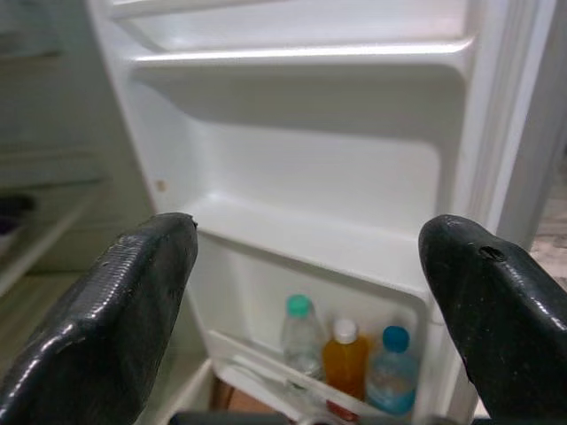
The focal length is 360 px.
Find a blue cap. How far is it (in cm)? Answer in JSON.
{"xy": [394, 336], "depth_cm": 42.1}
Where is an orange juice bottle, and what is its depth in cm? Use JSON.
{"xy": [345, 353], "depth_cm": 48.1}
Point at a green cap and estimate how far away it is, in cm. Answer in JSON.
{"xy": [298, 305], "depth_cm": 53.7}
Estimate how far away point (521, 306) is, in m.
0.063
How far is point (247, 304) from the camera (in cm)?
65.7
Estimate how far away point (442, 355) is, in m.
0.367
